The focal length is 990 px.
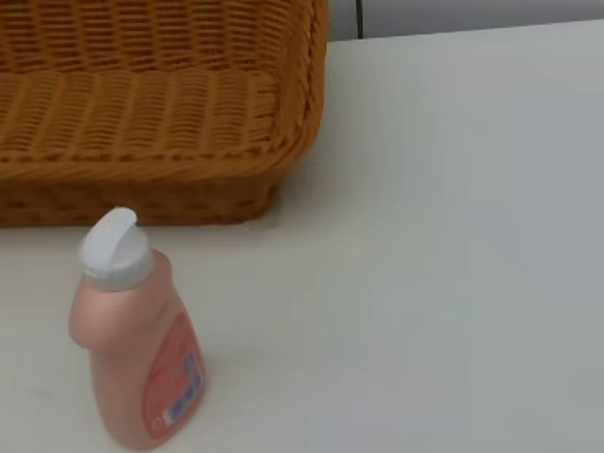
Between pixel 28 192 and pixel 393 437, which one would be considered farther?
pixel 28 192

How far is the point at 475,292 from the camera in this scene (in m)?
0.511

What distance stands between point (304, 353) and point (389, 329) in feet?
0.149

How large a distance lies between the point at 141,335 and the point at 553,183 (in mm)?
271

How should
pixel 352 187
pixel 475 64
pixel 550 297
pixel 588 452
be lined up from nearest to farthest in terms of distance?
pixel 588 452 < pixel 550 297 < pixel 352 187 < pixel 475 64

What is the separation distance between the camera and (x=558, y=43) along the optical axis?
0.672 m

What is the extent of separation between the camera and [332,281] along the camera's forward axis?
1.728 feet

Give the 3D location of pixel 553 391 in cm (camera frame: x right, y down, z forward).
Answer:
(11.9, 7.8, 46.0)

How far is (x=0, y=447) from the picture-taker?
1.531 feet

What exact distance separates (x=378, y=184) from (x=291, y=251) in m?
0.073

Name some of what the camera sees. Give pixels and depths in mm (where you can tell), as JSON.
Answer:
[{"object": "pink bottle", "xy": [137, 342], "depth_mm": 417}, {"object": "light basket", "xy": [283, 87]}]

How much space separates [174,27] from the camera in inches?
25.90

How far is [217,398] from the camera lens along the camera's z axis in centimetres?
47.6

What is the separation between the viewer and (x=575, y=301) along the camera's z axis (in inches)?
19.70

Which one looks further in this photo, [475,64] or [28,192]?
[475,64]

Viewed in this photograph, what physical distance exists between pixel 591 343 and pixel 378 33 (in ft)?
1.038

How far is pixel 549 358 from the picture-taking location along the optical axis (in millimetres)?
474

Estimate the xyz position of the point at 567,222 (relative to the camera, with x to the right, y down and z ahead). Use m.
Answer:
(0.147, -0.002, 0.543)
